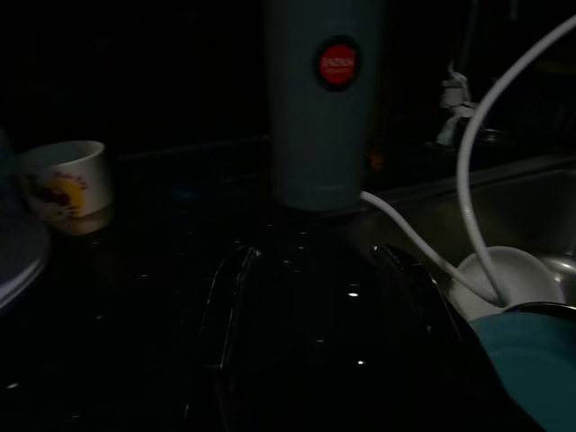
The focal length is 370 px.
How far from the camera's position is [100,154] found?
39.4 cm

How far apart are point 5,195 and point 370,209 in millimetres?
417

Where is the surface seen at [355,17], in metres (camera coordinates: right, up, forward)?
(0.061, 0.181, 0.339)

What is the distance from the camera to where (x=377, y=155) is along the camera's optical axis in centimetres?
51.8

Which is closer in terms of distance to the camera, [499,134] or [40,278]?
[40,278]

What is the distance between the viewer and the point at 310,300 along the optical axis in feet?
0.952

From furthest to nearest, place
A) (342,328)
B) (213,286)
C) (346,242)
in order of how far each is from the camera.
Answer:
(346,242) → (342,328) → (213,286)

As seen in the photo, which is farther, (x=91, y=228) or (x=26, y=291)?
(x=91, y=228)

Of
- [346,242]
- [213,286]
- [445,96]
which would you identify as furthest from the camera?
[445,96]

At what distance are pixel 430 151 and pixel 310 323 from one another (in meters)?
0.430

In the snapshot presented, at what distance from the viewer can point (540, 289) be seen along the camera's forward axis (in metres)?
0.543

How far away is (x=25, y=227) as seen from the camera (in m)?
0.367

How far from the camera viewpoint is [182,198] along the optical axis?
47.8cm

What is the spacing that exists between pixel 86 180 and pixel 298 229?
0.749 feet

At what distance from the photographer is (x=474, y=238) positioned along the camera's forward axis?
392mm

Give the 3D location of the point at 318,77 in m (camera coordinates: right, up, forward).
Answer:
(0.027, 0.131, 0.355)

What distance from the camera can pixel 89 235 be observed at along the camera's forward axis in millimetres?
396

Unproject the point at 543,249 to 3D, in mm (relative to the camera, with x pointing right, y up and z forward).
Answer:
(467, -70, 671)

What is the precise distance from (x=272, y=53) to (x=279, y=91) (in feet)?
0.121

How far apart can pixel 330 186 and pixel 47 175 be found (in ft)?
0.970

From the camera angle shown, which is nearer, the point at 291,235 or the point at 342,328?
the point at 342,328

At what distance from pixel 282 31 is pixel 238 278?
1.061ft

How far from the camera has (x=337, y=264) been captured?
338 millimetres
